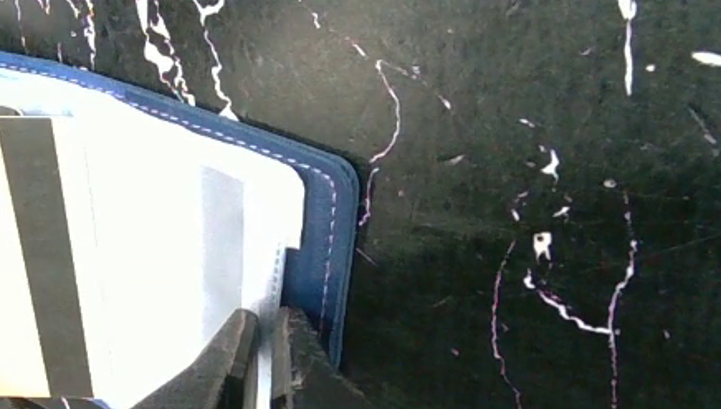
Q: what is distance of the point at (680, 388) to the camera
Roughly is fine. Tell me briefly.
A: Depth: 4 in.
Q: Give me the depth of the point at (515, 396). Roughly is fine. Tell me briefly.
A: Estimated at 5 in.
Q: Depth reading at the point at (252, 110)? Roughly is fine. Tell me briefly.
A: Depth: 5 in.
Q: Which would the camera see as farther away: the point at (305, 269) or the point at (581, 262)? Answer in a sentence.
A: The point at (305, 269) is farther.
